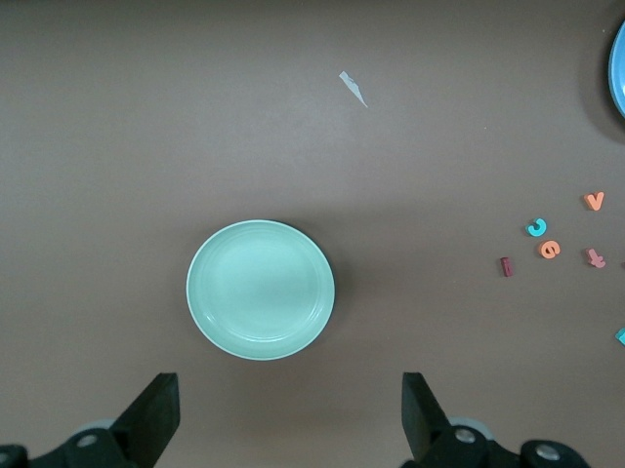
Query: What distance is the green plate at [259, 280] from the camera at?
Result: Estimated at 52.2 cm.
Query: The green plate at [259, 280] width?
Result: Around 19.7 cm across.
